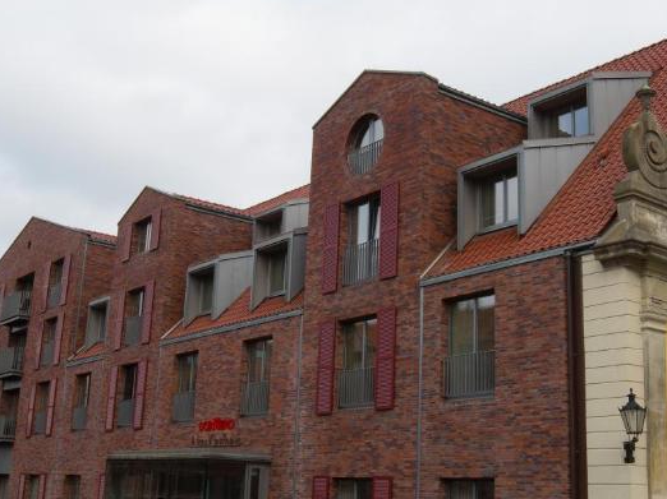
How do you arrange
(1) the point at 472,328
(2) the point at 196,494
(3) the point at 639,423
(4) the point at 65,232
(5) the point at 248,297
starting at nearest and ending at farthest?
(3) the point at 639,423
(1) the point at 472,328
(2) the point at 196,494
(5) the point at 248,297
(4) the point at 65,232

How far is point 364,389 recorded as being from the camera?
2129 centimetres

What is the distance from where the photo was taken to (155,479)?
24078mm

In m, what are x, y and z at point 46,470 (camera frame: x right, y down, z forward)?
(-10.06, 7.75, 35.18)

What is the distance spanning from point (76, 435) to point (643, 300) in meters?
22.8

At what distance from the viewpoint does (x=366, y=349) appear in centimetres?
2174

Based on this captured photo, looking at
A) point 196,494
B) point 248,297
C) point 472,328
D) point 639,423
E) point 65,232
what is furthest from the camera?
point 65,232

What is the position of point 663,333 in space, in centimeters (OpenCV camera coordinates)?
(570, 146, 1664)

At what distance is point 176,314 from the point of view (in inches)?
1215

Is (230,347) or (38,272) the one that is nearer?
(230,347)

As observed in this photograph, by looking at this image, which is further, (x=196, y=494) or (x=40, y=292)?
(x=40, y=292)

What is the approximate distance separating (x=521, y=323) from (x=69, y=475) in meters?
20.9

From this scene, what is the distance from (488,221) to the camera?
68.3ft

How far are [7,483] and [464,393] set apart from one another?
26.0m

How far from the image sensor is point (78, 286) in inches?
1447

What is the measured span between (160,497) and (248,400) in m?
3.25

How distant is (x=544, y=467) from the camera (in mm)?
16700

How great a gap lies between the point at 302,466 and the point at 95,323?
51.9ft

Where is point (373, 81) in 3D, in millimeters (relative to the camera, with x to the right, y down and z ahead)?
(964, -4023, 23116)

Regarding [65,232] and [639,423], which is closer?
[639,423]

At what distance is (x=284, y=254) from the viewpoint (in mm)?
27253

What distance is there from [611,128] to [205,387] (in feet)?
44.0

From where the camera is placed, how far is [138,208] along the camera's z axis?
33669mm
